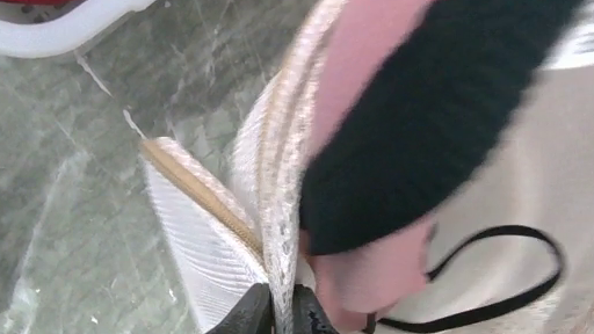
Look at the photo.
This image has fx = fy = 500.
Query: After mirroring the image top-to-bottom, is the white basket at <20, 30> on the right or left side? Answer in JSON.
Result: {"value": "left"}
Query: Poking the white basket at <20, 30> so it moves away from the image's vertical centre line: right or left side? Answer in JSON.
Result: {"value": "right"}
